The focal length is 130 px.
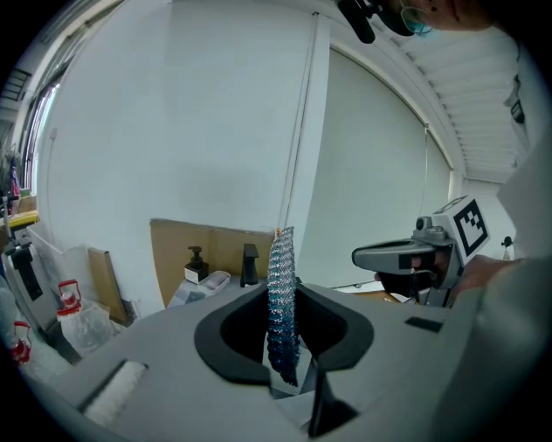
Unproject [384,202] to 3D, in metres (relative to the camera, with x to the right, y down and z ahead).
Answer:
(0.891, -0.154, 0.893)

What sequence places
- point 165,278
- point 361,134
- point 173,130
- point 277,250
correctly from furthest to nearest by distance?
point 361,134
point 165,278
point 173,130
point 277,250

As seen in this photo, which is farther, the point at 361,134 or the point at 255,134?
the point at 361,134

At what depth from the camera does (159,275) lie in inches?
20.21

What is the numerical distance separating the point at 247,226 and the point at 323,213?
1.616 feet

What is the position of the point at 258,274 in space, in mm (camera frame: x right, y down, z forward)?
(-81, 256, 599)

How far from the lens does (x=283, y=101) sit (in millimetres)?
496

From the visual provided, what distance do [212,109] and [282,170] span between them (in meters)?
0.42

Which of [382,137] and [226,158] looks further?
[382,137]

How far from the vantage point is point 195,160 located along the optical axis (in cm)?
47.9

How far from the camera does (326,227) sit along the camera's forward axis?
0.83 m

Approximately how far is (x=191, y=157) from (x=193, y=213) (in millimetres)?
240

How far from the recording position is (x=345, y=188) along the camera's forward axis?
31.34 inches

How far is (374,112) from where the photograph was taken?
27.64 inches

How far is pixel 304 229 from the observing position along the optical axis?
2.029 feet

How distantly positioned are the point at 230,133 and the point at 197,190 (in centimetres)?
28.2

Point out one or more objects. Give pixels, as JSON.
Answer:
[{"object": "blue-silver mesh scrubber", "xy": [280, 286]}]

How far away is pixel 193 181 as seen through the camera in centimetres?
49.3
